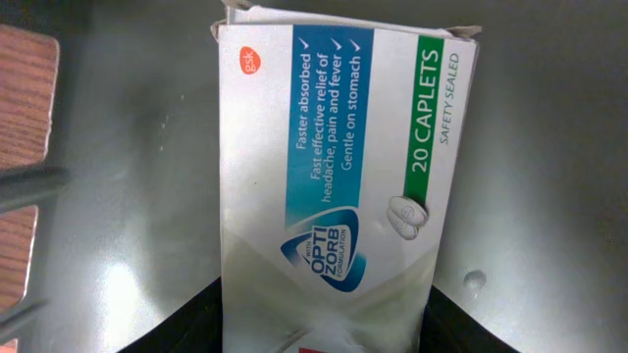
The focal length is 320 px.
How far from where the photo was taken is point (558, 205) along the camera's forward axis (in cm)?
9.7

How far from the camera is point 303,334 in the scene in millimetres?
76

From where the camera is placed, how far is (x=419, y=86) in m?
0.065

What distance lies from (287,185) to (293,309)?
30 mm

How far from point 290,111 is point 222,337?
57 millimetres

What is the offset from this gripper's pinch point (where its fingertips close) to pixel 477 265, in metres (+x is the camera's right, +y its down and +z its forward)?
(0.052, -0.005, 0.006)

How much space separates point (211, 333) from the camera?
75 mm

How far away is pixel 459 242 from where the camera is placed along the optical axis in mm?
100

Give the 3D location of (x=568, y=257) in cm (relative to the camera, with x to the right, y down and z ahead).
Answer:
(8.0, 2.6, 10.0)

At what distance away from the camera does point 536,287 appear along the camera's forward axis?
103 mm

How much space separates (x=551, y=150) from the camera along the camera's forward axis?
94mm

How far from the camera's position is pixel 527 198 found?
0.319ft

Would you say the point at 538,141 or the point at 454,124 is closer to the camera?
the point at 454,124

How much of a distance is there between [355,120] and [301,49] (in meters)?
0.018

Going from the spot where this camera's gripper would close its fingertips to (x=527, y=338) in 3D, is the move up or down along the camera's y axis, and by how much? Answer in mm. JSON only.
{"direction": "down", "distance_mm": 21}

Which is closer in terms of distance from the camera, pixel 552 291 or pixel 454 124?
pixel 454 124

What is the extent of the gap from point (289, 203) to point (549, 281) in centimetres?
9.2

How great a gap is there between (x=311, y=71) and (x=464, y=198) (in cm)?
6.3

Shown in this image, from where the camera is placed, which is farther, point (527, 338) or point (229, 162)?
point (527, 338)

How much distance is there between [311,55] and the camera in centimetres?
6.3

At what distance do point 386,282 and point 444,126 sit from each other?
0.037m

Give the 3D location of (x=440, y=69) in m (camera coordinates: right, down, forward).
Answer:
(0.025, -0.022, 0.064)

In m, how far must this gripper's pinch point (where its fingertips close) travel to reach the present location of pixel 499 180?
0.065

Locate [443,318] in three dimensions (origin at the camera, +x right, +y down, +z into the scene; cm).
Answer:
(2.7, 3.0, 6.8)

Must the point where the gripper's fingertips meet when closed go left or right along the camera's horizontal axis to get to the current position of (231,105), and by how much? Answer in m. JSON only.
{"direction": "left", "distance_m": 0.017}
